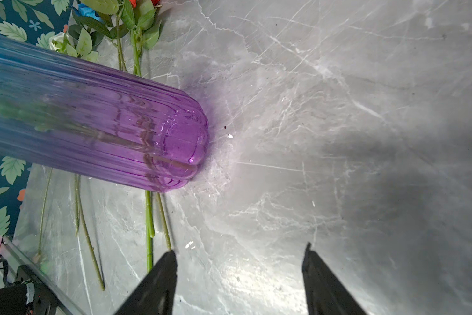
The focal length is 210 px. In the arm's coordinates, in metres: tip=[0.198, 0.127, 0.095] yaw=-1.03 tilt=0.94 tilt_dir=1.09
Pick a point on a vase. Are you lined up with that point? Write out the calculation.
Vase: at (12, 99)
Where the gripper would land, going straight down: (301, 239)
Offset right in the picture ≈ -0.135 m
Offset up in the picture ≈ 0.087 m
Picture right, in the arm's axes = (cos(yaw), sin(yaw)) = (cos(-1.03), sin(-1.03)) = (0.515, -0.857)
Picture up, in the arm's axes = (-sin(yaw), cos(yaw)) = (0.857, 0.515)
Move = offset right * picture right + offset up * picture up = -0.135 * (0.515, -0.857) + 0.087 * (0.857, 0.515) = (0.005, 0.161) m
Target = tip + move = (0.198, 0.127) + (0.005, 0.161) = (0.203, 0.288) m
Distance to move = sqrt(0.005^2 + 0.161^2) = 0.161 m
Lined up (within 0.02 m)? 0.161 >= 0.02, so no
